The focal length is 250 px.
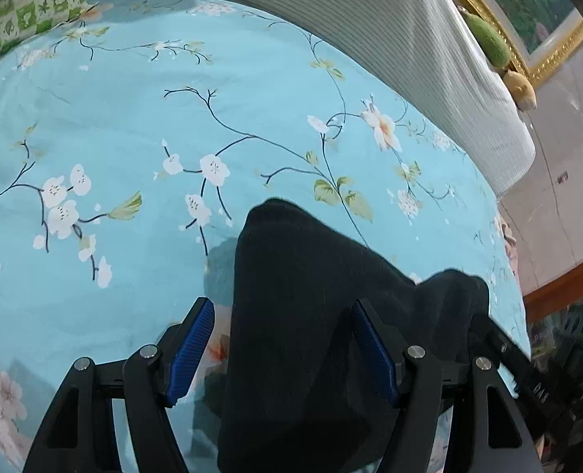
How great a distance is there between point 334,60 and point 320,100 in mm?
136

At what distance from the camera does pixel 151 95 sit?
0.189 meters

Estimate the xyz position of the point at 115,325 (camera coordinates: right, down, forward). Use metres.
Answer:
(-0.101, 0.052, 0.110)

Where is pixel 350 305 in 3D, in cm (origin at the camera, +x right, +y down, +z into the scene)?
(3.1, 3.7, 12.7)

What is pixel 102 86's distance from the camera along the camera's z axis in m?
0.160

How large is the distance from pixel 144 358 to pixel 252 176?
0.176 meters

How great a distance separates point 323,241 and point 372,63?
493mm

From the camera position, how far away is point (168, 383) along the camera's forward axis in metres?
0.060

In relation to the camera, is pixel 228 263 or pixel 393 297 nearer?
pixel 393 297

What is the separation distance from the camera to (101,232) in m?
0.128

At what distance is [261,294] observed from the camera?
4.58 inches

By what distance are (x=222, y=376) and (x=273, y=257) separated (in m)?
0.083

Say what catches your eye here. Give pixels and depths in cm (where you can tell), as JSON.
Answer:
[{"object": "gold-framed painting", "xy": [530, 17]}, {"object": "light blue floral bedsheet", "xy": [165, 126], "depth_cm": 18.6}, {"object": "black pants", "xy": [307, 308], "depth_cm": 11.6}]

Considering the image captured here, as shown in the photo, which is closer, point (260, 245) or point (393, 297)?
point (260, 245)

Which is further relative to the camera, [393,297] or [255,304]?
[393,297]

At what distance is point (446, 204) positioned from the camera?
41.7cm

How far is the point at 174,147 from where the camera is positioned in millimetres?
184

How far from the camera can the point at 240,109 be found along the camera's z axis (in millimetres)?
241
